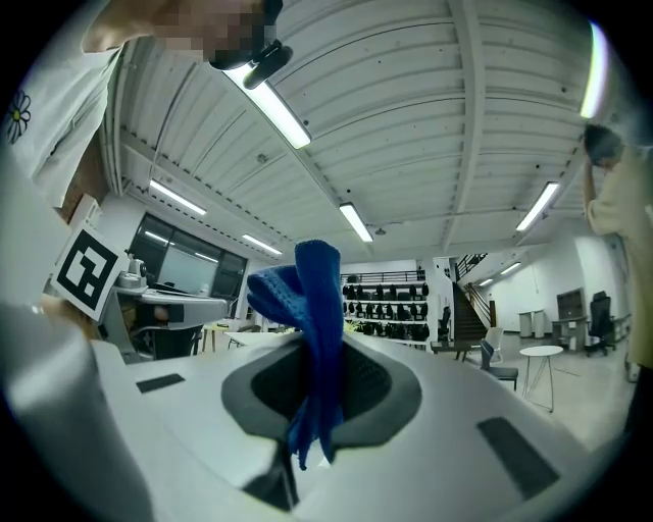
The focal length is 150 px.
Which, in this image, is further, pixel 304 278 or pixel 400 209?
pixel 400 209

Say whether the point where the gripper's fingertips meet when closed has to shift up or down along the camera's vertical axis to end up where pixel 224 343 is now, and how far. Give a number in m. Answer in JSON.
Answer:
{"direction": "down", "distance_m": 1.654}

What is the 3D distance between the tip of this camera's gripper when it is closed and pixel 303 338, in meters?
0.02

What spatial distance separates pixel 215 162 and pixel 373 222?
2890 mm

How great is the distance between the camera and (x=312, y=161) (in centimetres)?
177.0

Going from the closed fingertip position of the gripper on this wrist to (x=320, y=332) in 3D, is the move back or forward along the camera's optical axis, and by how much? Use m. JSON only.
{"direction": "back", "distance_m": 0.025}

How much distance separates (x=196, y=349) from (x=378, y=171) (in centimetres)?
278.1

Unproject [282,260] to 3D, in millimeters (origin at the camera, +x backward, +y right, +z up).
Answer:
(-4902, -1499, -77)

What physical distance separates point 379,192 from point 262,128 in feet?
5.78

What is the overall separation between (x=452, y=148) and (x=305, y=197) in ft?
7.16

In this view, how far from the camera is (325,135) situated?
56.23 inches

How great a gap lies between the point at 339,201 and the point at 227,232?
11.189ft

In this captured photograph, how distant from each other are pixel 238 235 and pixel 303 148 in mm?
3316

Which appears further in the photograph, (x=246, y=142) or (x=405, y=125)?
(x=246, y=142)

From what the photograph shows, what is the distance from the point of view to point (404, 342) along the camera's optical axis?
2.70 metres

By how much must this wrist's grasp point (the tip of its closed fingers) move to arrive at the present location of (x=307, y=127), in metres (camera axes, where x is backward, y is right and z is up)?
(-1.250, -0.212, 1.461)

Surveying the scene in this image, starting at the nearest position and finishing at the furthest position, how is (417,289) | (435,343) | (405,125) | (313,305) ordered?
(313,305) → (405,125) → (435,343) → (417,289)

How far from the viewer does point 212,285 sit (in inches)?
149.51

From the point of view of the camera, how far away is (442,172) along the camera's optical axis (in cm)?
157.8

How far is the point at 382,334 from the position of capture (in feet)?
9.88

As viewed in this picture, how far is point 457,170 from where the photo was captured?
1476 millimetres

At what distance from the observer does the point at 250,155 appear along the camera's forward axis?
1.70 metres

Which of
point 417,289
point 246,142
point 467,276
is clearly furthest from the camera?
point 467,276

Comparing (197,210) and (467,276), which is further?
(467,276)

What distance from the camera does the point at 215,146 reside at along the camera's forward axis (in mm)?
1505

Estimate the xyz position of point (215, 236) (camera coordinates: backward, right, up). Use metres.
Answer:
(-3.906, -3.295, 0.651)

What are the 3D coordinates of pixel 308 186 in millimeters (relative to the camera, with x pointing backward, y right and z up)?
(-2202, -294, 1100)
